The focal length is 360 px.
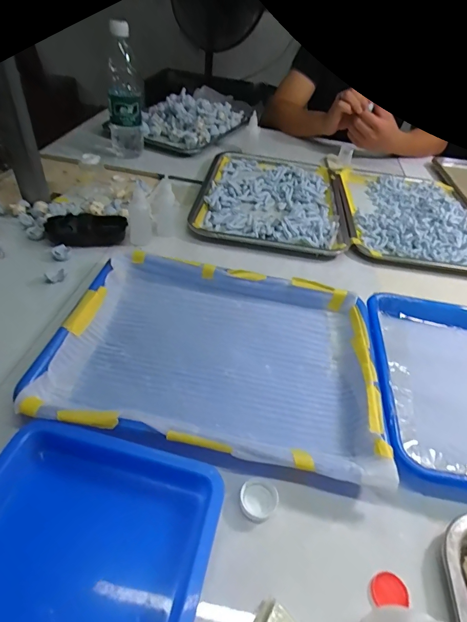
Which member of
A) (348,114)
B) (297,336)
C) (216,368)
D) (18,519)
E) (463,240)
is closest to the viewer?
(18,519)

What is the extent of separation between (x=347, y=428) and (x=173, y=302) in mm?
249

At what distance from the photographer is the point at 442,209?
677mm

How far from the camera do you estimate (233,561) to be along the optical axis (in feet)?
0.88

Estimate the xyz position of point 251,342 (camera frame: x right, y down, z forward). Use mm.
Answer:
(21, 38, 425)

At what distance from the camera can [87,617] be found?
233 millimetres

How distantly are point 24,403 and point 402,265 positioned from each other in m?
0.55

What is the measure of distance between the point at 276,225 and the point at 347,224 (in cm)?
13.7

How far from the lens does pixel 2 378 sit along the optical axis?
0.35 meters

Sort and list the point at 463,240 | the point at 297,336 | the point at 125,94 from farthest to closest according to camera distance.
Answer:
the point at 125,94 → the point at 463,240 → the point at 297,336

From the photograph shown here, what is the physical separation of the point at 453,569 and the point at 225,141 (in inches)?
36.50

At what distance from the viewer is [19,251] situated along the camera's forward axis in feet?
1.62

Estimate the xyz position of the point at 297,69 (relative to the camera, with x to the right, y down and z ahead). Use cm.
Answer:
(18.9, -71.0, 106.6)

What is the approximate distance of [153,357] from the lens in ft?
1.31

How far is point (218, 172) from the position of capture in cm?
75.5

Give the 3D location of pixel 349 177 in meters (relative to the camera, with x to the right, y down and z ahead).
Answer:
(0.255, -0.292, 0.793)

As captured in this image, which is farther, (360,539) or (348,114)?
(348,114)

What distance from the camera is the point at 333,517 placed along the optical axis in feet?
0.97

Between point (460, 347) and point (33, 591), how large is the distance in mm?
486

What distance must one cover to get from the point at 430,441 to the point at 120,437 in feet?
0.96

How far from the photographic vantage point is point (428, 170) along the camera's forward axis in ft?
2.98

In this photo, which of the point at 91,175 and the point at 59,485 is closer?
the point at 59,485
